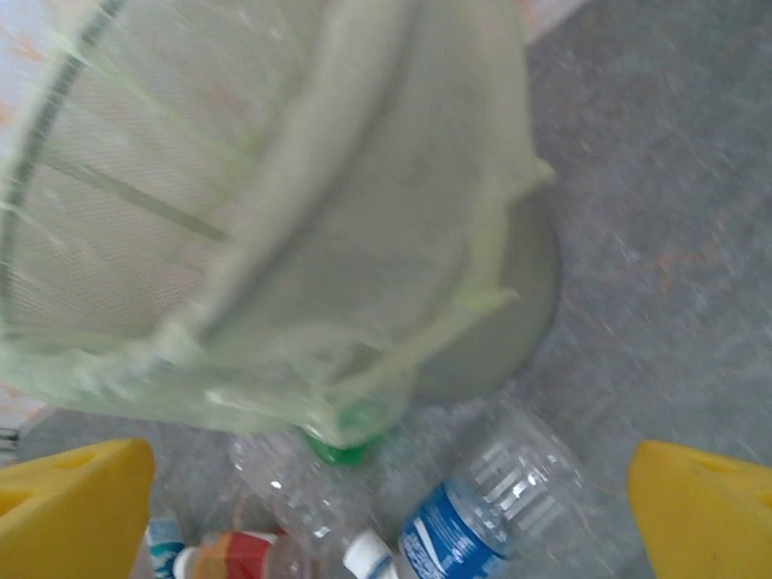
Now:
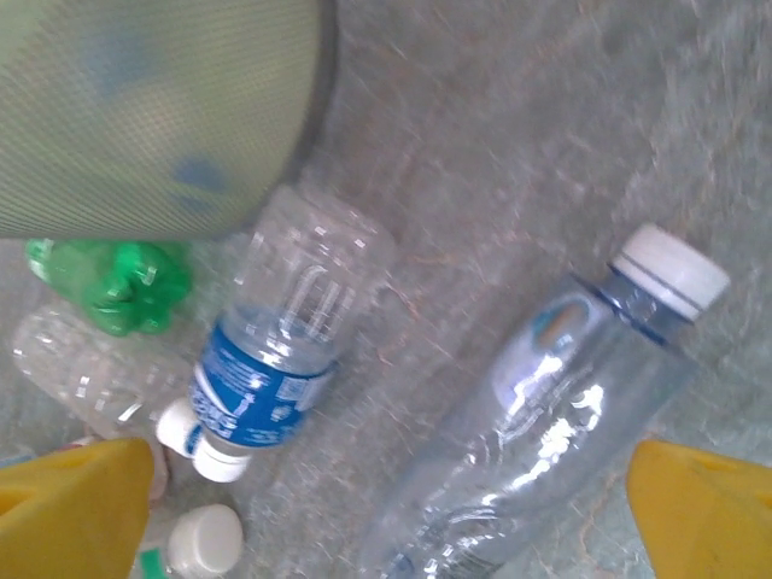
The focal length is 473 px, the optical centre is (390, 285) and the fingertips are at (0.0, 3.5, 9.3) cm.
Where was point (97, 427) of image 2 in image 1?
[292, 533]
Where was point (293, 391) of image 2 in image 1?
[494, 567]
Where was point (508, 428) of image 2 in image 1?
out of view
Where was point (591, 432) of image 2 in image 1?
out of view
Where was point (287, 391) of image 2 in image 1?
[491, 566]
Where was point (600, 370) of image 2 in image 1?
out of view
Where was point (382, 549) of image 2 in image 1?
out of view
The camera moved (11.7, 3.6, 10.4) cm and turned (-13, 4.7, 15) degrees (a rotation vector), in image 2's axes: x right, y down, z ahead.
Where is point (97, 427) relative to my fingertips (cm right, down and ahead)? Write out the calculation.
Same point in image 1: (292, 533)
Lens distortion: small
With the camera's turn undone = (292, 533) rotated by (13, -4.7, -15) degrees = (312, 432)
Shift in x = 312 - 97 = 215 px
Pixels from centre = 312 - 390 = -78 px
Depth = (focal length * move right - pixels from centre * move ahead) / shift = (473 * 11.7 - (-78) * 10.4) / 215 = (5534.1 - (-811.2)) / 215 = 6345.3 / 215 = 29.5 cm
Right of the camera: about -18.6 cm
Down from the camera: about 9.0 cm
From the fingertips = (right, down, depth) - fingertips = (-18.6, 9.0, 29.5) - (0.0, 3.5, 9.3) = (-18.6, 5.5, 20.2) cm
Between the fingers? no
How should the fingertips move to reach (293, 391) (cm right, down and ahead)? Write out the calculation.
Same point in image 1: (494, 567)
Lens distortion: small
With the camera's turn undone = (494, 567) rotated by (13, -4.7, -15) degrees = (495, 408)
Shift in x = 495 - 293 = 202 px
Pixels from centre = 495 - 390 = 105 px
Depth = (focal length * move right - pixels from centre * move ahead) / shift = (473 * 11.7 - 105 * 10.4) / 202 = (5534.1 - 1092) / 202 = 4442.1 / 202 = 22.0 cm
Right of the camera = (x - centre x) * depth / focal length = (293 - 390) * 22.0 / 473 = -4.5 cm
Down from the camera = (y - centre y) * depth / focal length = (391 - 285) * 22.0 / 473 = 4.9 cm
From the fingertips = (right, down, depth) - fingertips = (-4.5, 4.9, 22.0) - (0.0, 3.5, 9.3) = (-4.5, 1.4, 12.7) cm
Between the fingers? no
